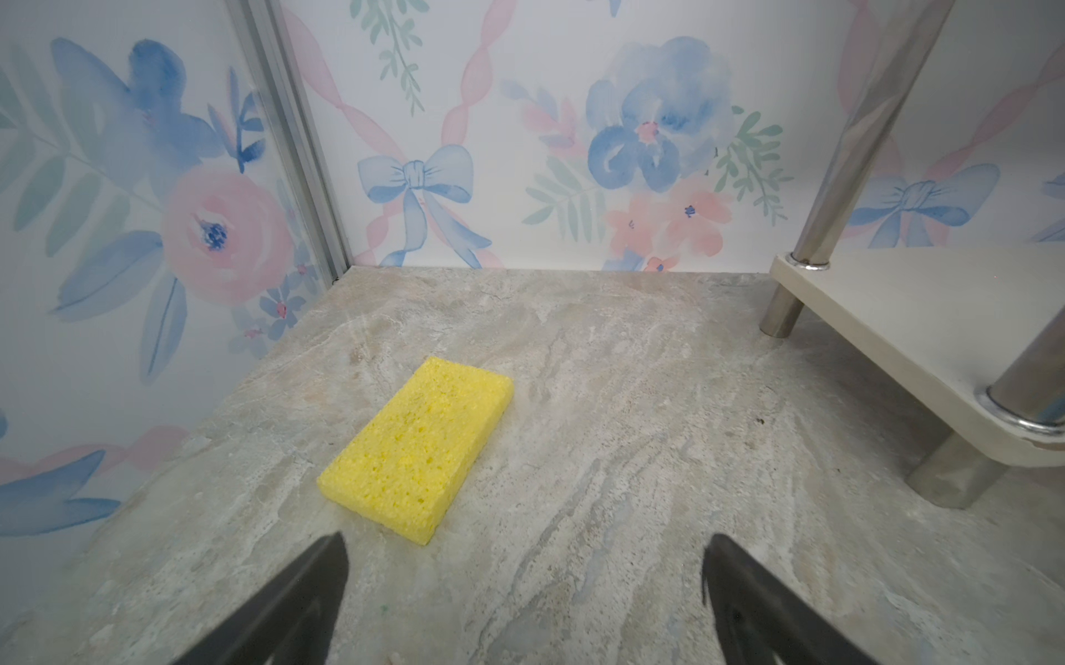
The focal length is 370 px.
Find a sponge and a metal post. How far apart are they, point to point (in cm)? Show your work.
Sponge: pixel (397, 474), depth: about 22.5 cm
Metal post: pixel (911, 33), depth: about 22.6 cm
Offset in the image plane: about 39.9 cm
Depth offset = 22.6 - 22.5 = 0.1 cm
Total distance = sqrt(offset in the image plane^2 + depth offset^2) = sqrt(39.9^2 + 0.1^2) = 39.9 cm
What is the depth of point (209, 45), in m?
0.34
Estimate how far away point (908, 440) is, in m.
0.25
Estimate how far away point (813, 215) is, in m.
0.29
